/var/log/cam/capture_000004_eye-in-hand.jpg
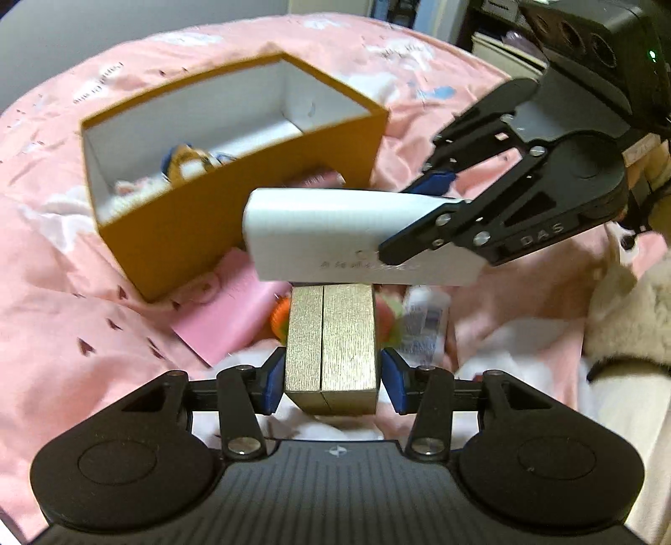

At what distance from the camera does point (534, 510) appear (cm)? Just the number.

3.5

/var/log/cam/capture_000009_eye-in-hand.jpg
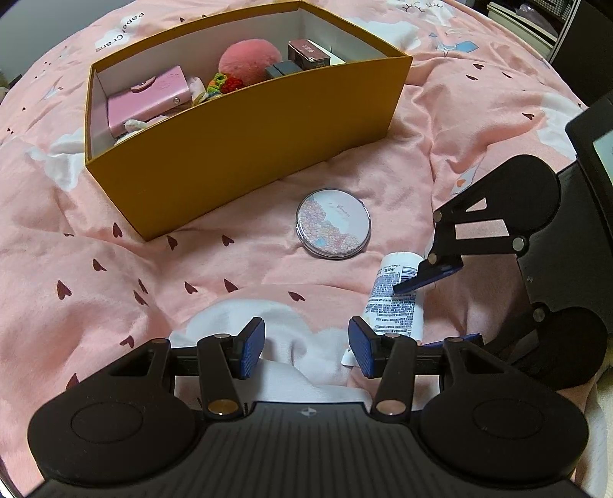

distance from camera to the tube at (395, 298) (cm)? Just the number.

21.6

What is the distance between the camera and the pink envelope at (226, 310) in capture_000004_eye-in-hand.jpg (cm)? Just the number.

26.6

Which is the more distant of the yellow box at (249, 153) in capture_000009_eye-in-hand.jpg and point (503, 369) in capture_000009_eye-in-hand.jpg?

yellow box at (249, 153) in capture_000009_eye-in-hand.jpg

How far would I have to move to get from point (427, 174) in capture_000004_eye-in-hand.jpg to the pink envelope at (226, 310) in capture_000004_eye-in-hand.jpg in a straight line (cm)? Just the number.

20.0

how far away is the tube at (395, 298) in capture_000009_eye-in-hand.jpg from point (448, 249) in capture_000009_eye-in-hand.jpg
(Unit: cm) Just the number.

6.7

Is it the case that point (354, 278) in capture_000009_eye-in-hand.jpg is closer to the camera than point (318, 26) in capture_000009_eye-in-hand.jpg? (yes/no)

Yes.

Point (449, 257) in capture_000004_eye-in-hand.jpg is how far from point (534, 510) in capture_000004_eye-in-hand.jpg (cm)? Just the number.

16.8

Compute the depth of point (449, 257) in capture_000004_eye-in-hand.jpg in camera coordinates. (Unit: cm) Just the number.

18.9

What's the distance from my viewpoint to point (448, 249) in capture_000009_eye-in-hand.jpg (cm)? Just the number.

16.5

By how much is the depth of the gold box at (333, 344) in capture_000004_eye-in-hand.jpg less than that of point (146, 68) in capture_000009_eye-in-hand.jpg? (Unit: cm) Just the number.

12.2

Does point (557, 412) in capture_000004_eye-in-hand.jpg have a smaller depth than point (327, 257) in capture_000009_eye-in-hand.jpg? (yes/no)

Yes.

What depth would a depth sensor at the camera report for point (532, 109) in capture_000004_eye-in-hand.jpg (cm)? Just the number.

13.4

